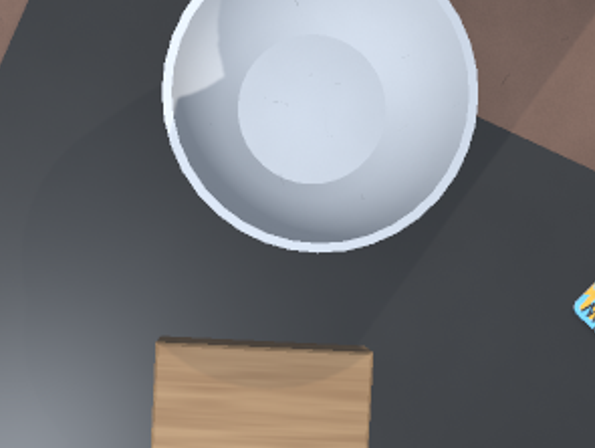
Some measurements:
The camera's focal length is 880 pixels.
Find the depth of the bowl located at (319, 91). In m, please. A rough figure will do. 0.32 meters.
Please tell me the depth of the block located at (261, 406) as seen from the camera. In m, please. A rough figure will do. 0.29 meters.
How far into the scene is the spot at (388, 422), counting from the camera (m)? A rough figure will do. 0.32 meters.
distance from the bowl located at (319, 91) to the spot at (353, 164) (m)? A rough figure will do. 0.03 meters.
how far away is the spot at (353, 164) from the camera in this shot
In m, please. A rough figure will do. 0.32 meters.
what depth is the spot at (485, 323) at
In m, please. A rough figure will do. 0.32 meters.
